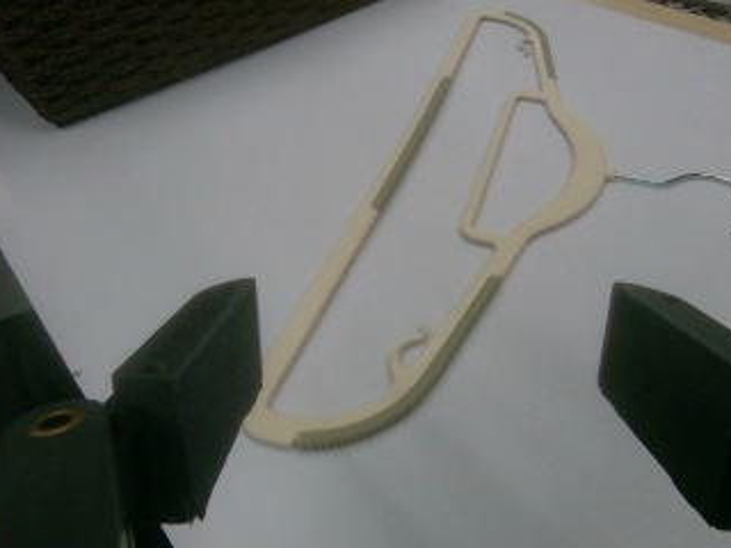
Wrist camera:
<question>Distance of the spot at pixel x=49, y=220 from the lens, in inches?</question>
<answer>11.5 inches</answer>
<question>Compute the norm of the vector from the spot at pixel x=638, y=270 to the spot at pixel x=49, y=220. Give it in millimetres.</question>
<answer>323 millimetres</answer>
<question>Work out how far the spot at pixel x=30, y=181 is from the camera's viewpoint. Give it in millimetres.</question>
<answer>317 millimetres</answer>
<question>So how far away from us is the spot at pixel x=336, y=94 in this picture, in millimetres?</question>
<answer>364 millimetres</answer>
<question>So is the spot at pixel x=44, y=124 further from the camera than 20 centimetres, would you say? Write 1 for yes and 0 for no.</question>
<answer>1</answer>
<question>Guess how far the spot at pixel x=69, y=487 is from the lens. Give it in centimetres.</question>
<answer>5.4 centimetres</answer>
